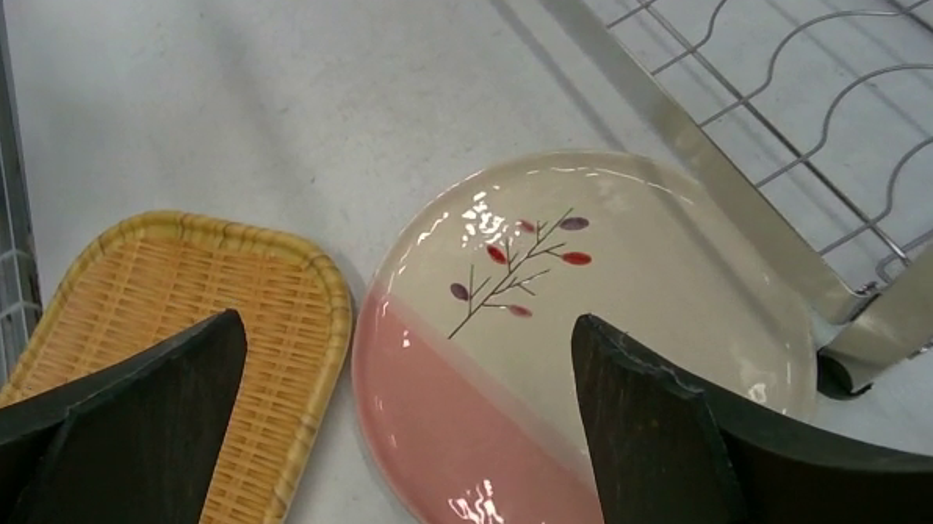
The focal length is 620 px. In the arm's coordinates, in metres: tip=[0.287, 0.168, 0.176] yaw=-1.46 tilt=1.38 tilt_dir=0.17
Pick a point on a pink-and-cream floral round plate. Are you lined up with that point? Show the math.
Pink-and-cream floral round plate: at (545, 240)
Spot straight below the gripper: (503, 448)
Gap right in the image ≈ 0.027 m
Gap up in the image ≈ 0.104 m
Image right, in the arm's axes = (cos(yaw), sin(yaw)) = (cos(-1.46), sin(-1.46)) = (0.111, -0.994)
Image up, in the arm's axes = (-sin(yaw), cos(yaw)) = (0.994, 0.111)
Move = gap right × image right + gap up × image up = 0.027 × (0.111, -0.994) + 0.104 × (0.994, 0.111) = (0.106, -0.015) m
Target = tip + move = (0.287, 0.168) + (0.106, -0.015) = (0.393, 0.153) m
Length of the move = √(0.106² + (-0.015)²) = 0.107 m
Lined up (within 0.02 m)? 0.107 ≥ 0.02, so no
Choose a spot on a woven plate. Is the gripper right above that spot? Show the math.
Woven plate: at (158, 271)
Spot straight below the gripper: (503, 448)
Gap right in the image ≈ -0.205 m
Gap up in the image ≈ 0.110 m
Image right, in the arm's axes = (cos(yaw), sin(yaw)) = (cos(-1.46), sin(-1.46)) = (0.111, -0.994)
Image up, in the arm's axes = (-sin(yaw), cos(yaw)) = (0.994, 0.111)
Move = gap right × image right + gap up × image up = -0.205 × (0.111, -0.994) + 0.110 × (0.994, 0.111) = (0.087, 0.216) m
Target = tip + move = (0.287, 0.168) + (0.087, 0.216) = (0.374, 0.384) m
Length of the move = √(0.087² + 0.216²) = 0.233 m
Lined up (within 0.02 m)? 0.233 ≥ 0.02, so no
